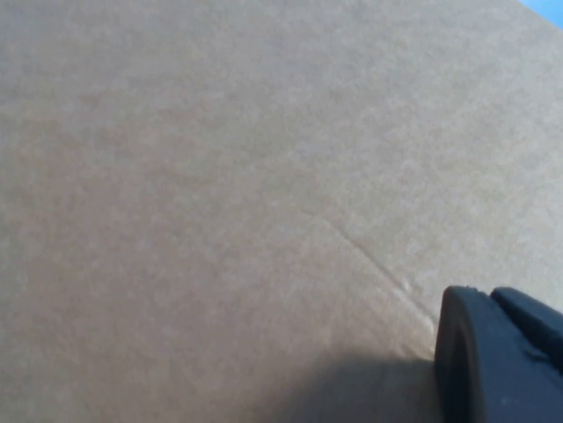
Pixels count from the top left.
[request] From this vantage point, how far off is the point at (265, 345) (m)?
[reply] Roughly 0.119m
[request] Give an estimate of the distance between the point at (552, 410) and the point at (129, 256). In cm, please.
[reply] Roughly 9.1cm
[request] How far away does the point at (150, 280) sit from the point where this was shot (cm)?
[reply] Roughly 12.3cm
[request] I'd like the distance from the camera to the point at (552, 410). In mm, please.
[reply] Roughly 70mm
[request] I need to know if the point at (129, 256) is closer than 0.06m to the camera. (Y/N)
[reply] N
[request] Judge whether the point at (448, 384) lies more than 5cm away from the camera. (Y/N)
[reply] Y
